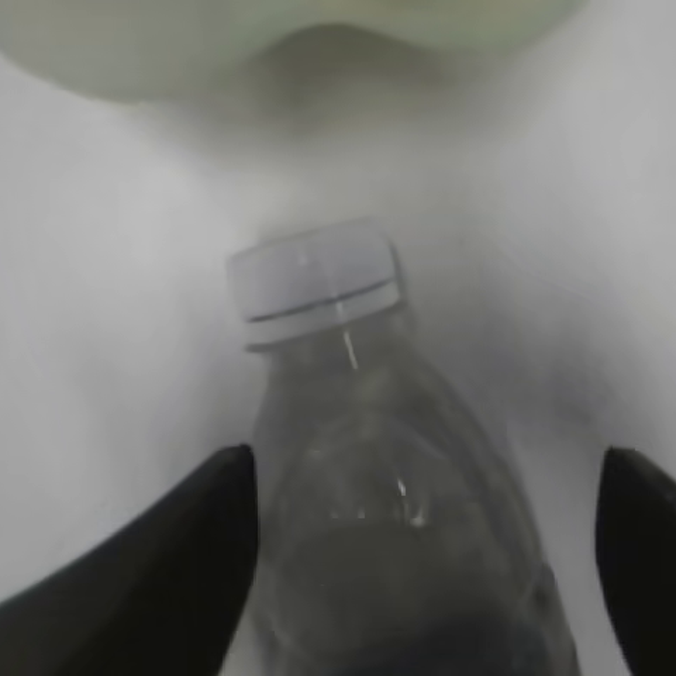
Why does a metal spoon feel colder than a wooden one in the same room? Metal conducts heat away from your hand faster than wood does.
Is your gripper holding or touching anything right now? Nothing clearly; a bottle is between the fingers
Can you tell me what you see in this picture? A clear bottle with a white cap lies between two dark gripper fingers over a pale surface, with part of a pale green object at the top.
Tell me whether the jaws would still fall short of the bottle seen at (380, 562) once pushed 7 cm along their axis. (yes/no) No.
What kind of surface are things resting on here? A plain, whitish surface
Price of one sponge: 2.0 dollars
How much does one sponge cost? One sponge costs 2.0 dollars.
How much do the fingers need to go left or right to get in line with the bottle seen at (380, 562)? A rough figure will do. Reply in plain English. Should be 1 cm left.
